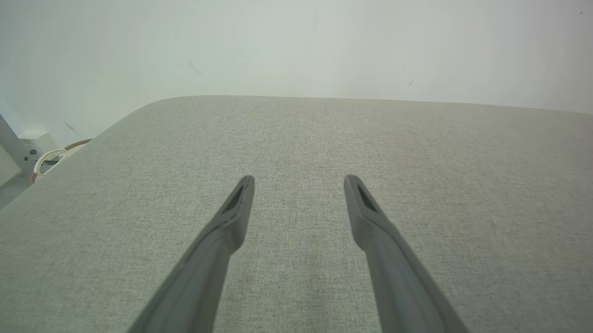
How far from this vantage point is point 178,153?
26.4 cm

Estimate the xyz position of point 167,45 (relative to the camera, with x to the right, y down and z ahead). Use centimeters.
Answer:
(-31.1, -28.3, 54.1)

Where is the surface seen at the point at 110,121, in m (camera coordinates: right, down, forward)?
(-0.539, -0.114, 0.649)

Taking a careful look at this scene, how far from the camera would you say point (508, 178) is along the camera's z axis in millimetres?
227

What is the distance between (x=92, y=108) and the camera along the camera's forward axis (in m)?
0.63

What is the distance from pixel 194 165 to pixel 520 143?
0.41 metres

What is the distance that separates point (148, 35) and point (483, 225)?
71.4 centimetres

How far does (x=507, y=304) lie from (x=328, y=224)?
0.438ft

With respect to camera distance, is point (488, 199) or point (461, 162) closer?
point (488, 199)

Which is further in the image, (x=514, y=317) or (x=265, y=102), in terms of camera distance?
(x=265, y=102)

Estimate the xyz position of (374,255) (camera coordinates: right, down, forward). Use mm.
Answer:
(26, 31, 73)

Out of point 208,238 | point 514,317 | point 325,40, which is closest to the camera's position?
point 208,238

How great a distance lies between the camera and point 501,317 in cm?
14.0

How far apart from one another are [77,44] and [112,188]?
0.58 meters

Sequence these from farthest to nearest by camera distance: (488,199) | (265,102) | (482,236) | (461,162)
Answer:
1. (265,102)
2. (461,162)
3. (488,199)
4. (482,236)

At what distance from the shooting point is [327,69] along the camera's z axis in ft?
1.86

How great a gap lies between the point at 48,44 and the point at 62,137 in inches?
11.13

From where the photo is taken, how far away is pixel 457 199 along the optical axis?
0.675 feet

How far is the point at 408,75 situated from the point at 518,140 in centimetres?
33.9

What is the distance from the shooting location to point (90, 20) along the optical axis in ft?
1.68

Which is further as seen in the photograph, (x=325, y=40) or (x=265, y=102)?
(x=325, y=40)

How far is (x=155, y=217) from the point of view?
194 mm

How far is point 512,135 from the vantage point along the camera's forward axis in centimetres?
30.1
